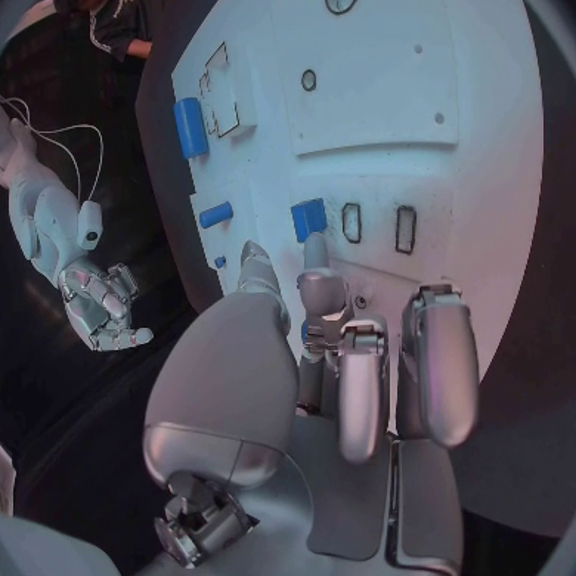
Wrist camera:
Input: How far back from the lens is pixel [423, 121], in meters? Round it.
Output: around 0.08m
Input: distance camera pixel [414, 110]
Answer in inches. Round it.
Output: around 3in
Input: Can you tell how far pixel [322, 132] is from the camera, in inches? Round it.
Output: around 5in
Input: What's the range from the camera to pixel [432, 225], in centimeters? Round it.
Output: around 10cm
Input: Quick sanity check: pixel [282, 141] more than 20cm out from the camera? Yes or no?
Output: no
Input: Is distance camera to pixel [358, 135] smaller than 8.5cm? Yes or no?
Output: no
